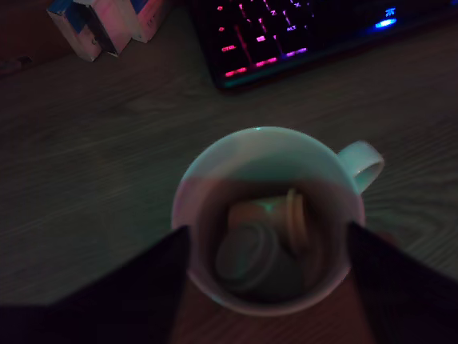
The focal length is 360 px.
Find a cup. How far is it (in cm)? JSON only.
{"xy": [254, 163], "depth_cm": 18.8}
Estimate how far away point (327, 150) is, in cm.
16.5
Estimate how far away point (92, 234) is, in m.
0.241
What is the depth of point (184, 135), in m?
0.271
